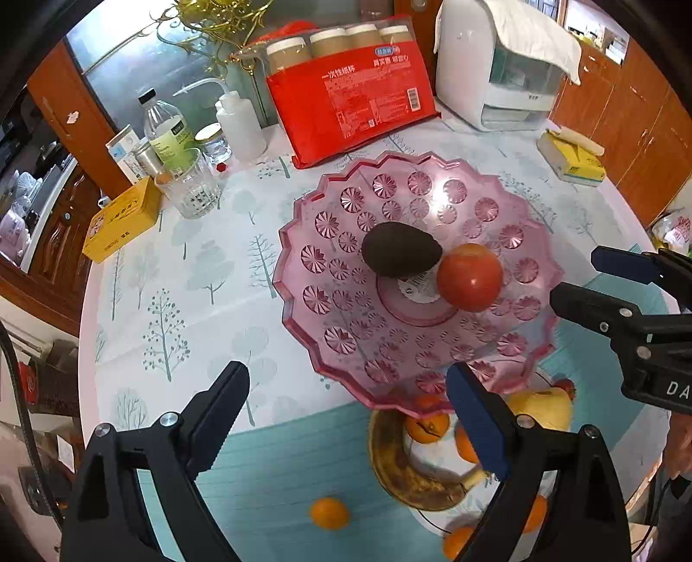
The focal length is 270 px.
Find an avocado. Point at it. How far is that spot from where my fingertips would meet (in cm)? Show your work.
Where the fingertips would meet: at (343, 362), depth ≈ 13.1 cm
Avocado: at (397, 250), depth ≈ 24.5 cm
Forward = object depth - fingertip depth = 24.5 - 13.1 = 11.4 cm
Right of the fingertips ≈ 5.1 cm
Down from the fingertips ≈ -7.4 cm
Straight-line distance = √(forward² + right² + down²) = √(11.4² + 5.1² + (-7.4)²) = 14.5 cm
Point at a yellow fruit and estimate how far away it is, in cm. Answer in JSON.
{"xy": [328, 512], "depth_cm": 17.2}
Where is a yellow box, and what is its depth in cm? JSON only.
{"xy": [130, 213], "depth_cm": 32.5}
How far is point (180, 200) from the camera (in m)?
0.315
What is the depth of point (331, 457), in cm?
21.6
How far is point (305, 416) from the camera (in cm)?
23.5
